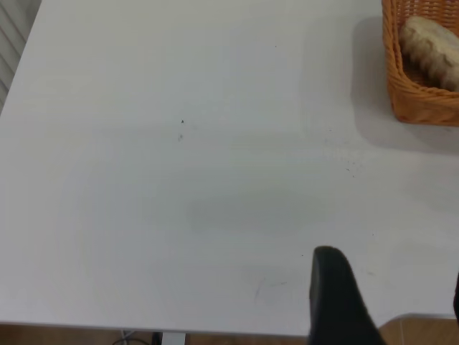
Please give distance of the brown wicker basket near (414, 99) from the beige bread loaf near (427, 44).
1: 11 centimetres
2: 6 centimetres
1
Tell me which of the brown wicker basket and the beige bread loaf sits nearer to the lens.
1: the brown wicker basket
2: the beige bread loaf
1
